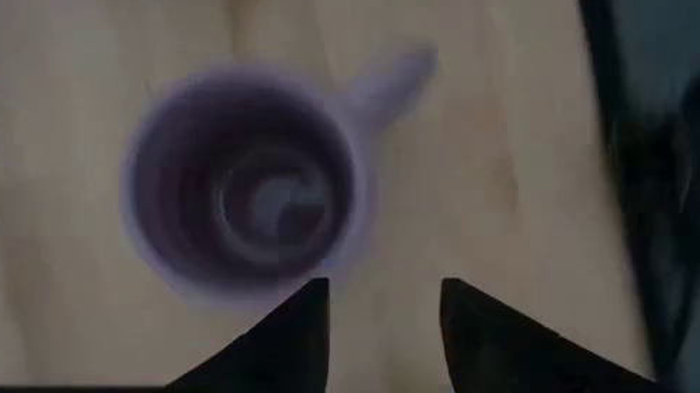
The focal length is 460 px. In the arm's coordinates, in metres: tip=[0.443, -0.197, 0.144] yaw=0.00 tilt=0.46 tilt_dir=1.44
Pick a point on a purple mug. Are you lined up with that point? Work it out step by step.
Purple mug: at (247, 189)
Going straight down, the gripper lands at: (353, 288)
Error right in the image: about -0.049 m
Error up in the image: about 0.045 m
Image right, in the arm's axes = (cos(yaw), sin(yaw)) = (cos(0.00), sin(0.00)) = (1.000, 0.000)
Image up, in the arm's axes = (-sin(yaw), cos(yaw)) = (0.000, 1.000)
Move = error right * image right + error up * image up = -0.049 * (1.000, 0.000) + 0.045 * (0.000, 1.000) = (-0.049, 0.045) m
New position = tip + move = (0.443, -0.197) + (-0.049, 0.045) = (0.394, -0.152) m
Length of the move = sqrt((-0.049)^2 + 0.045^2) = 0.067 m
Lined up (within 0.02 m)? 0.067 >= 0.02, so no
